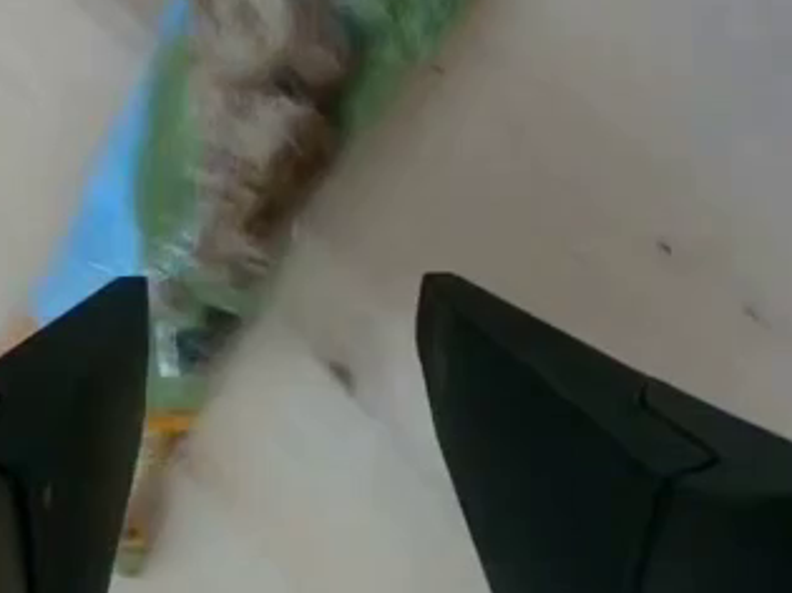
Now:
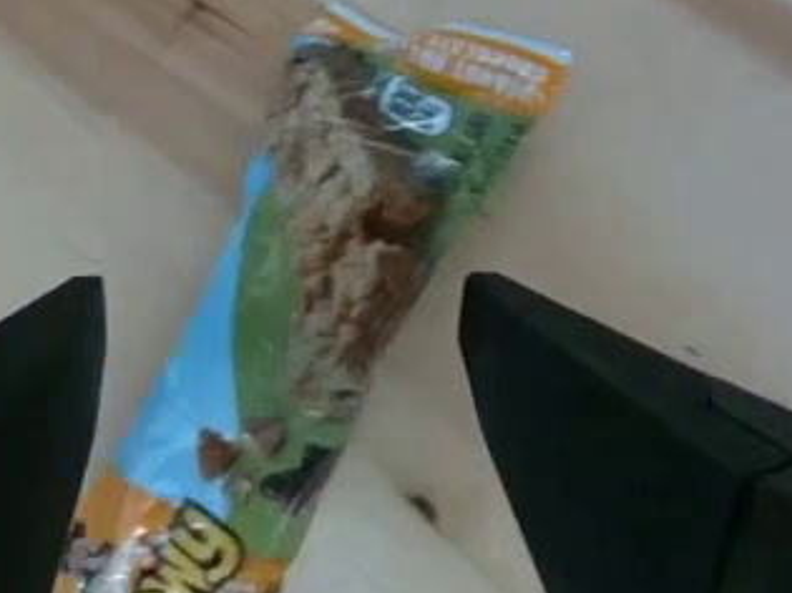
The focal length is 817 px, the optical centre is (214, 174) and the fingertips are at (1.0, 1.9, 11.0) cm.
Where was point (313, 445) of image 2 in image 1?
[213, 307]
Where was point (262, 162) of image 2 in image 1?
out of view
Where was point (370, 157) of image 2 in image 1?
[289, 1]
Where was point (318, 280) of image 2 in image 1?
[222, 135]
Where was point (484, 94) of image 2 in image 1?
out of view
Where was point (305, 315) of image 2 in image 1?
[209, 173]
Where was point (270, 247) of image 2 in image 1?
[178, 91]
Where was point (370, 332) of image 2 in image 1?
[276, 200]
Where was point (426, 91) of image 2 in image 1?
out of view
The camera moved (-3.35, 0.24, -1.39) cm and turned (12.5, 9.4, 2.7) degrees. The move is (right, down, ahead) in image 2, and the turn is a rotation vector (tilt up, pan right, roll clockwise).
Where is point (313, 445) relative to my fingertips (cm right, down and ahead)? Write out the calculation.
Match in image 1: (213, 307)
Lens distortion: small
With the camera's turn undone = (213, 307) rotated by (-12.5, -9.4, -2.7) degrees = (84, 507)
Disparity in x = 84 - 313 = -229 px
Pixels from centre = 84 - 214 = -130 px
Depth = (focal length * move right - pixels from centre * move ahead) / disparity = (817 * (-3.35) - (-130) * (-1.39)) / (-229) = (-2736.95 - 180.7) / (-229) = -2917.65 / (-229) = 12.7 cm
Right of the camera = (x - centre x) * depth / focal length = (313 - 214) * 12.7 / 817 = 1.5 cm
Down from the camera = (y - centre y) * depth / focal length = (445 - 174) * 12.7 / 817 = 4.2 cm
From the fingertips = (right, down, depth) - fingertips = (1.5, 4.2, 12.7) - (1.0, 1.9, 11.0) = (0.5, 2.3, 1.7) cm
Would closing now pinch that exact spot? no
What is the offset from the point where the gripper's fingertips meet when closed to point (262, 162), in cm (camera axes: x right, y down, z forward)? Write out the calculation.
Match in image 1: out of view, so can't triangulate
Depth by eye: about 12.9 cm
Right of the camera = (x - centre x) * depth / focal length = (262 - 214) * 12.9 / 817 = 0.8 cm
Down from the camera = (y - centre y) * depth / focal length = (162 - 174) * 12.9 / 817 = -0.2 cm
From the fingertips = (right, down, depth) - fingertips = (0.8, -0.2, 12.9) - (1.0, 1.9, 11.0) = (-0.2, -2.1, 1.9) cm
Would closing now pinch that exact spot? no
